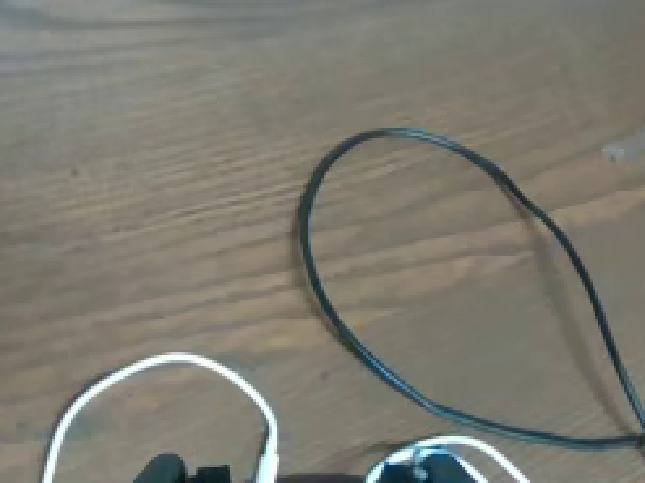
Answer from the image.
I'm trying to tell which is farther from the camera, pixel (502, 356) or pixel (160, 364).
Answer:
pixel (502, 356)
Let me check the distance from pixel (275, 278) to pixel (479, 379). Round it.
Answer:
0.12 metres
Give me the range from the camera to pixel (37, 432). Round it.
Answer:
0.37 metres
